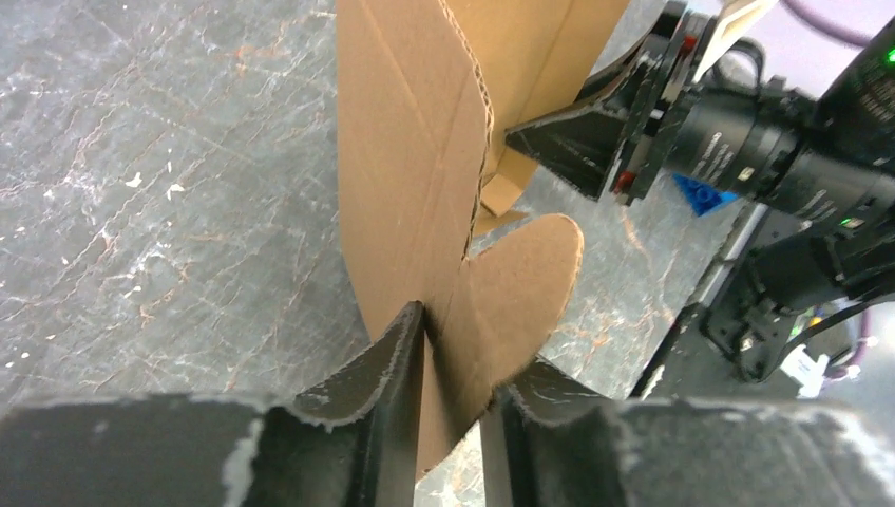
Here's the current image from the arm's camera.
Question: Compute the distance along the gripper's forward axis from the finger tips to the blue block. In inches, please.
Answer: Looks like 9.0 inches.

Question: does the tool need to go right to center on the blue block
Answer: yes

